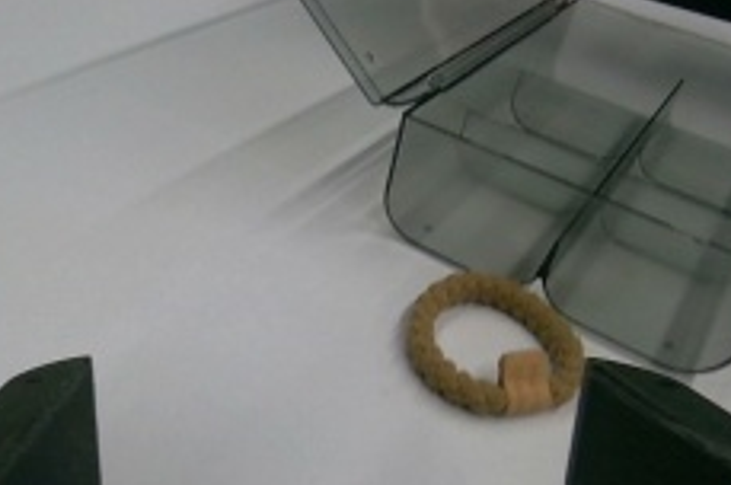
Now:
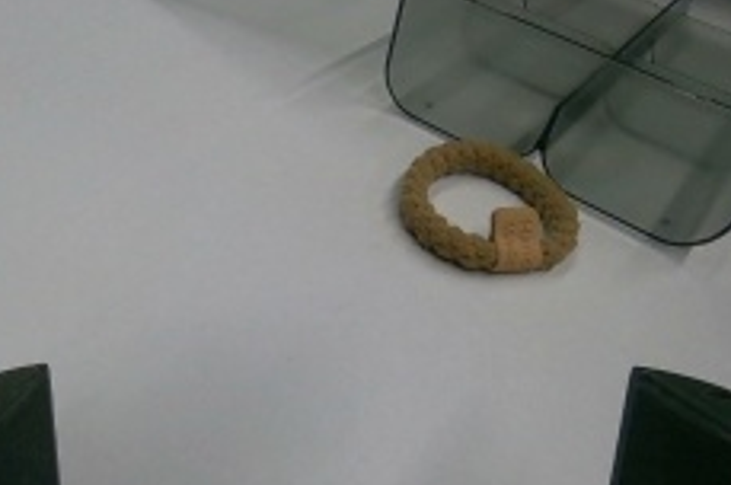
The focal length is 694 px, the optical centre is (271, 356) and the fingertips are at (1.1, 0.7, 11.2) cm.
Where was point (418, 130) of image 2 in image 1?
[419, 257]
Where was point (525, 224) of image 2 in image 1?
[534, 368]
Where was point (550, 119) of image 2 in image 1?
[551, 249]
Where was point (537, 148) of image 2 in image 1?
[539, 276]
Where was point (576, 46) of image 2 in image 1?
[557, 181]
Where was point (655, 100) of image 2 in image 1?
[645, 222]
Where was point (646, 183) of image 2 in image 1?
[645, 303]
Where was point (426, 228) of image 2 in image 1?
[434, 373]
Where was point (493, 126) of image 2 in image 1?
[492, 247]
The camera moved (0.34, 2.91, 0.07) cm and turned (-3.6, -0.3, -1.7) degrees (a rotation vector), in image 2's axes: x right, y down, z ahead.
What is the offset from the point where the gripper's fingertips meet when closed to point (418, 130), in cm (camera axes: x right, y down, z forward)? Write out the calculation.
Match in image 1: (419, 257)
Lens distortion: small
Corrected for the turn = (419, 257) rotated by (3.6, 0.3, 1.7) degrees = (428, 216)
Shift in y = 216 - 130 = 86 px
Pixels from centre = 216 - 356 = -140 px
Depth = (focal length * move down - pixels from centre * move ahead) / shift = (694 * 2.91 - (-140) * 0.07) / 86 = (2019.54 - (-9.8)) / 86 = 2029.34 / 86 = 23.6 cm
Right of the camera = (x - centre x) * depth / focal length = (418 - 271) * 23.6 / 694 = 5.0 cm
Down from the camera = (y - centre y) * depth / focal length = (130 - 356) * 23.6 / 694 = -7.7 cm
Offset = (right, down, depth) - fingertips = (5.0, -7.7, 23.6) - (1.1, 0.7, 11.2) = (3.9, -8.4, 12.4) cm
Between the fingers? no
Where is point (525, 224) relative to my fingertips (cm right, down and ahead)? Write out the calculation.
Match in image 1: (534, 368)
Lens distortion: small
Corrected for the turn = (534, 368) rotated by (3.6, 0.3, 1.7) degrees = (538, 332)
Shift in y = 332 - 224 = 108 px
Pixels from centre = 332 - 356 = -24 px
Depth = (focal length * move down - pixels from centre * move ahead) / shift = (694 * 2.91 - (-24) * 0.07) / 108 = (2019.54 - (-1.68)) / 108 = 2021.22 / 108 = 18.7 cm
Right of the camera = (x - centre x) * depth / focal length = (525 - 271) * 18.7 / 694 = 6.8 cm
Down from the camera = (y - centre y) * depth / focal length = (224 - 356) * 18.7 / 694 = -3.6 cm
Offset = (right, down, depth) - fingertips = (6.8, -3.6, 18.7) - (1.1, 0.7, 11.2) = (5.7, -4.3, 7.5) cm
Between the fingers? no
